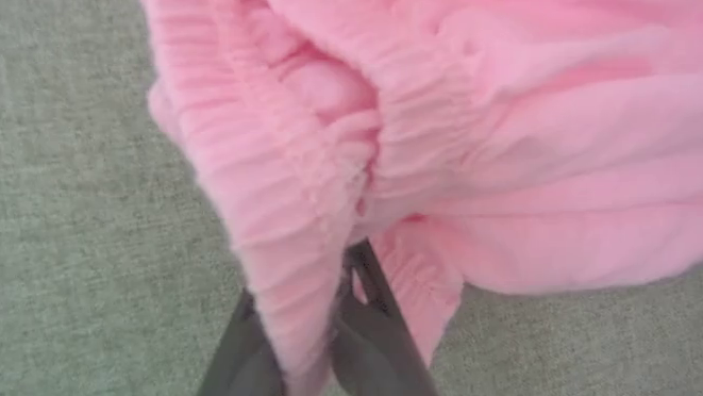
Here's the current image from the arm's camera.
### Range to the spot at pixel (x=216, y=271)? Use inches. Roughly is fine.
I'd estimate 5in.

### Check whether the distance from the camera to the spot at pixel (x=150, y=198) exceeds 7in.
No

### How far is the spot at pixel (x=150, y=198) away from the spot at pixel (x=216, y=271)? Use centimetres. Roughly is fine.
Straight line: 2cm.

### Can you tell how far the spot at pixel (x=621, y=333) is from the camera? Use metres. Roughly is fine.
Looks like 0.15m.

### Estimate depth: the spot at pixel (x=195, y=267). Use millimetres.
Close to 120mm.

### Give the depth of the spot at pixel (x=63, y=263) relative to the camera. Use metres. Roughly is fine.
0.11m.

